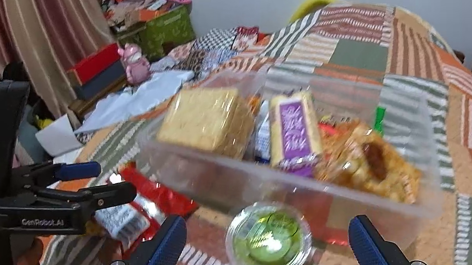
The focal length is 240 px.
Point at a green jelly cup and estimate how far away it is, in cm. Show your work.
Location: (269, 236)
Endpoints: (225, 242), (311, 242)
Apparent size = 311 - 225 = 86 px
Physical size: about 5.8 cm
Distance = focal length * physical size / apparent size = 240 * 5.8 / 86 = 16.2 cm
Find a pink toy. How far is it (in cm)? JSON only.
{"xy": [136, 65], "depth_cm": 92.4}
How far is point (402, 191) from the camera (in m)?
0.149
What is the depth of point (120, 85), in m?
0.974
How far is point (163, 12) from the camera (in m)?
1.350
